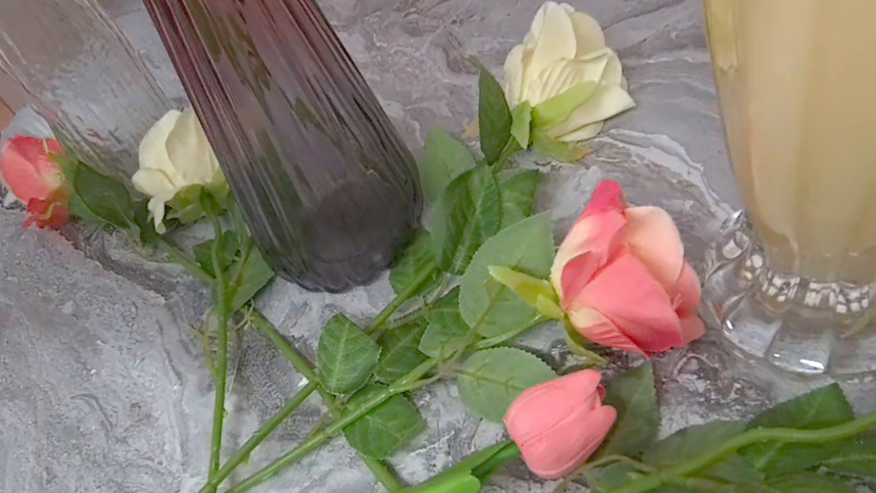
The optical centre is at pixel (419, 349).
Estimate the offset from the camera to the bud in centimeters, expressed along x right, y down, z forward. (6.8, 3.1, 27.2)
